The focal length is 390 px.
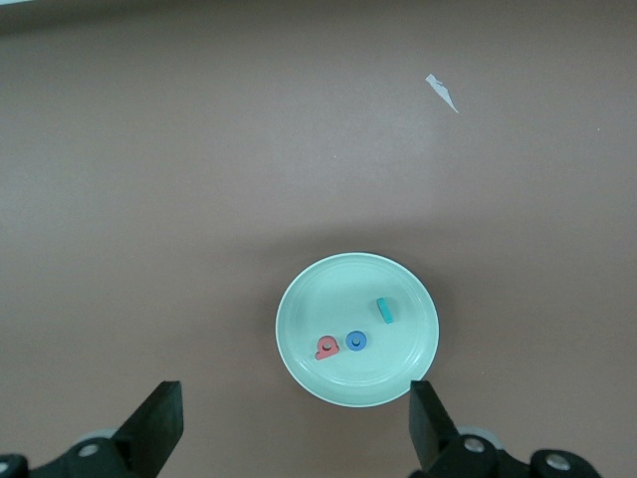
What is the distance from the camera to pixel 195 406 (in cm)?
53.2

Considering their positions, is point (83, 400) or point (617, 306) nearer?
point (617, 306)

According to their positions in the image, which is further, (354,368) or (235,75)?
(354,368)

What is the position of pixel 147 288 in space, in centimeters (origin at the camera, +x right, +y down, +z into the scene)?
(-23.1, 6.0, 51.0)

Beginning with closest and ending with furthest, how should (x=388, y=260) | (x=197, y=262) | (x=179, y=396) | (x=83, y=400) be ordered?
(x=179, y=396), (x=388, y=260), (x=197, y=262), (x=83, y=400)

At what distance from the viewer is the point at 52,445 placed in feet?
1.839

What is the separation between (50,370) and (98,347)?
0.085 metres

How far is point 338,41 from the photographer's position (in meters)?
0.443

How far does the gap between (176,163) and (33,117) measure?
19.5cm

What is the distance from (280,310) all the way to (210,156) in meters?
0.207

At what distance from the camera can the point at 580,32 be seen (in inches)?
16.57

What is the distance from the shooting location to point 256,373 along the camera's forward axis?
0.516 m

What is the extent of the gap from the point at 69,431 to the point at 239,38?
59.0 cm

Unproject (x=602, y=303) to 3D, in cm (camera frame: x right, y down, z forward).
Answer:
(34.1, 7.3, 46.4)

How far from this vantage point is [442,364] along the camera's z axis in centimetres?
49.3

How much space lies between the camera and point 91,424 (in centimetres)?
55.0

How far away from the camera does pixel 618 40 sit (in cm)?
41.9

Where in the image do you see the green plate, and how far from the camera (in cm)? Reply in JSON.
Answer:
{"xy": [338, 293], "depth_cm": 48.5}
